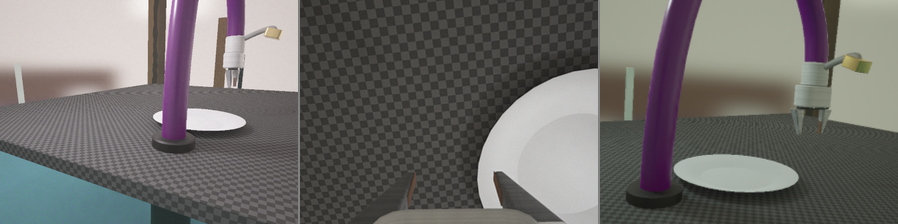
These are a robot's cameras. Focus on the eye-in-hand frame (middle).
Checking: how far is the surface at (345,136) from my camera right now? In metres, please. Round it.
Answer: That's 0.26 m.
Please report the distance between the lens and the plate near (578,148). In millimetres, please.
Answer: I'd say 254 mm.
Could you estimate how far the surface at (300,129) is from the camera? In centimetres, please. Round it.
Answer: 26 cm, roughly.
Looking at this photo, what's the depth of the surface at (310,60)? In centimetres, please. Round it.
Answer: Its depth is about 23 cm.
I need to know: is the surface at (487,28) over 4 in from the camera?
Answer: Yes
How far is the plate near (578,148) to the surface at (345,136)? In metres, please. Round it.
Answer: It comes to 0.29 m.
